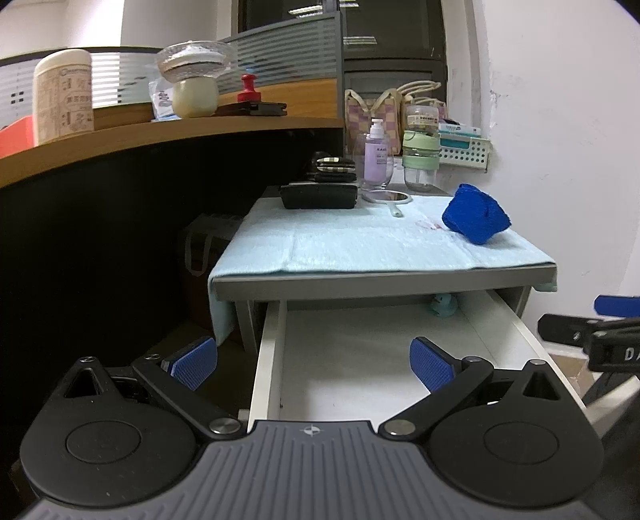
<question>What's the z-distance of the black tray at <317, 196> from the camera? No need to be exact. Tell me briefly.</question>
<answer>45 centimeters, roughly.</answer>
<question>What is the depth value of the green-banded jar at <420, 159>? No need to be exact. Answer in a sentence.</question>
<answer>Its depth is about 56 centimeters.</answer>
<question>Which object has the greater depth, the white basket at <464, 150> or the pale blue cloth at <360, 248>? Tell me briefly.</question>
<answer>Farther: the white basket</answer>
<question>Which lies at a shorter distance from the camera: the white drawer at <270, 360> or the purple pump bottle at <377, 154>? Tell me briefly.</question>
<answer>Should be the white drawer.</answer>
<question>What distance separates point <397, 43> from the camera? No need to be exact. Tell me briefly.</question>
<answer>130 centimeters or so.</answer>
